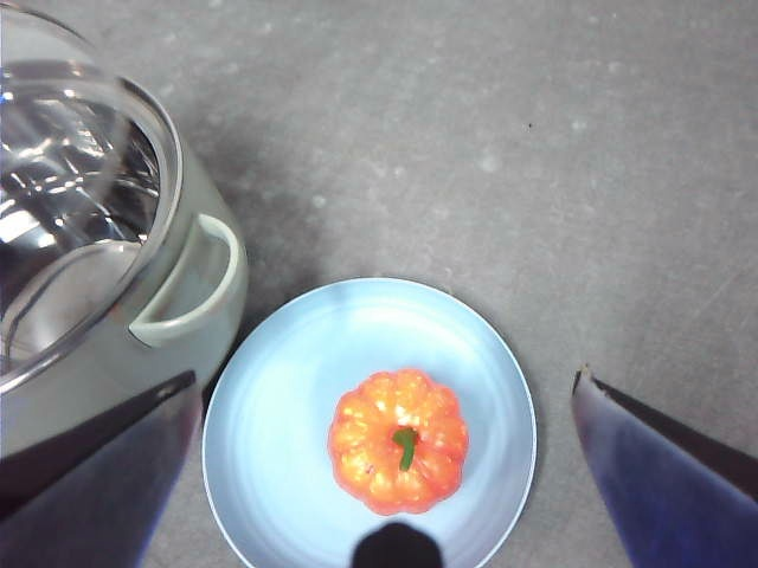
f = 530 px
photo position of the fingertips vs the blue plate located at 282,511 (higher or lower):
Higher
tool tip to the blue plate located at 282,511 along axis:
5.2 inches
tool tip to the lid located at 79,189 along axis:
10.1 inches
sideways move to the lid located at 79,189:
Left by 8.4 inches
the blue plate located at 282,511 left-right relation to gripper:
Left
